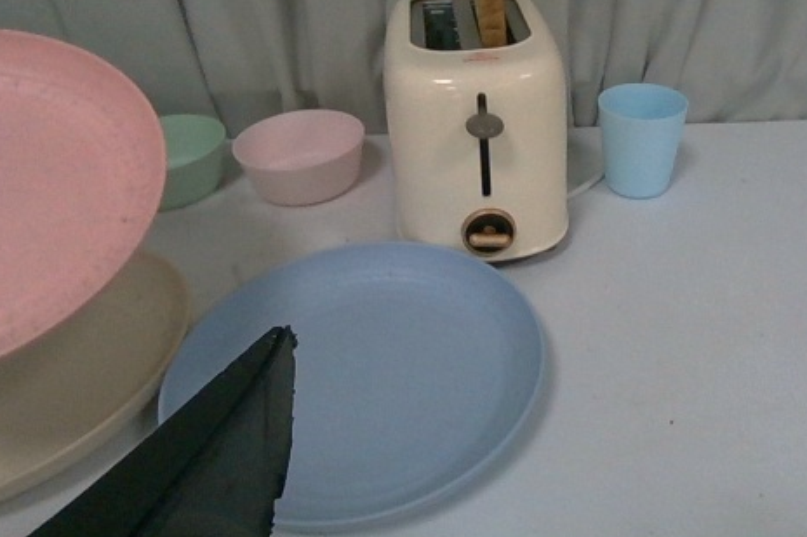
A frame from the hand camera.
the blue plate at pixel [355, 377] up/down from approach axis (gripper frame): down: 10.3 inches
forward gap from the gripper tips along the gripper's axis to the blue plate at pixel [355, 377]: 9.4 inches
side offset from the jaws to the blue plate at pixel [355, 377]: left: 3.8 inches
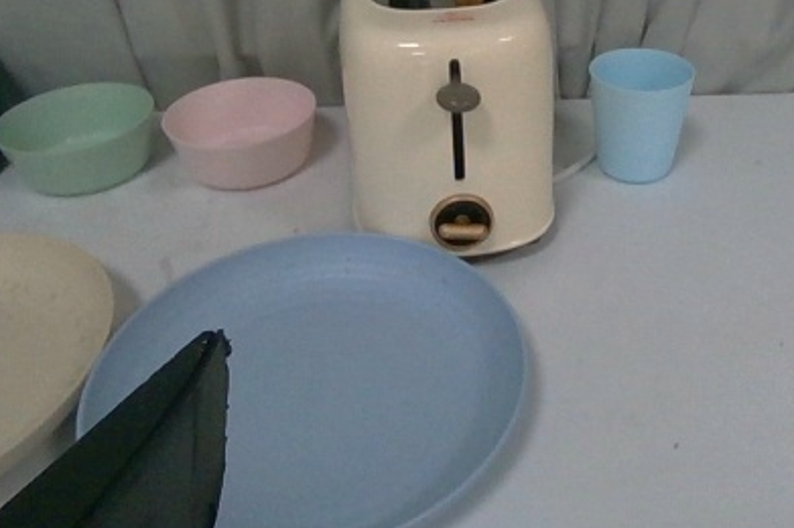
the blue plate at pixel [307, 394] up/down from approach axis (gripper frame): down: 10.3 inches
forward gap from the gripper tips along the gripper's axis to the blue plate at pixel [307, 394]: 9.3 inches
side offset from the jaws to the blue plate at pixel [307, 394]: left: 3.6 inches
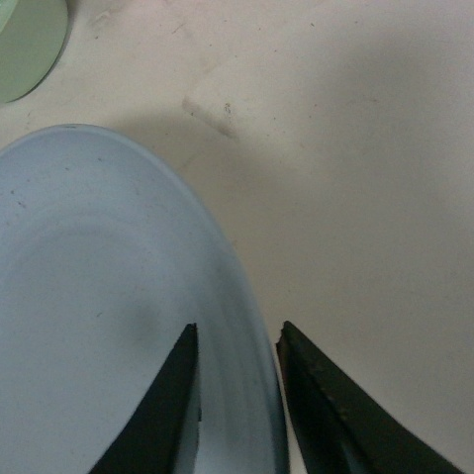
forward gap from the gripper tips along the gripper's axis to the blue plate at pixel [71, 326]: 1.7 inches
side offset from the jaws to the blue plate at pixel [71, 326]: left: 2.2 inches
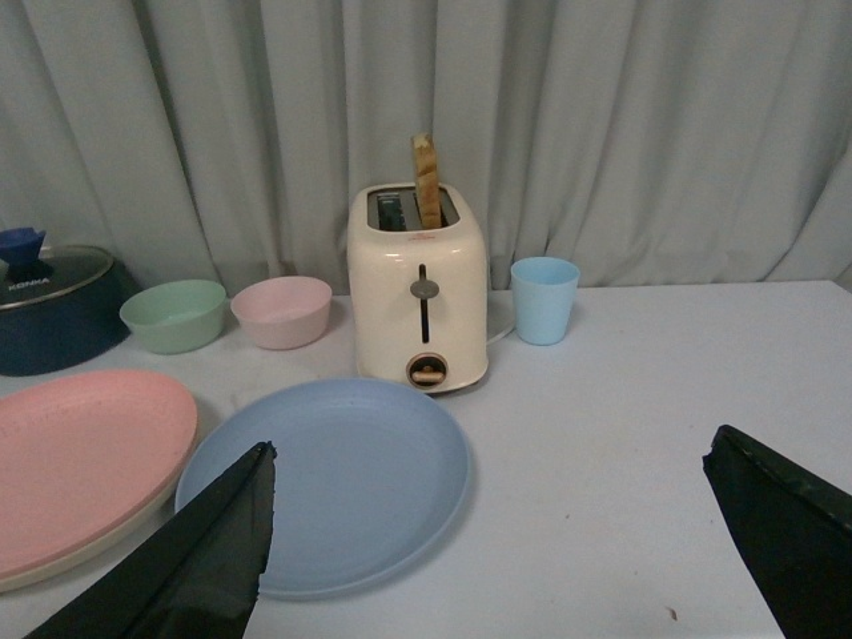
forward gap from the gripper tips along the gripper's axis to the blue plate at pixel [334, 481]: 9.4 inches
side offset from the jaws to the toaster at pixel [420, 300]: left: 0.6 inches
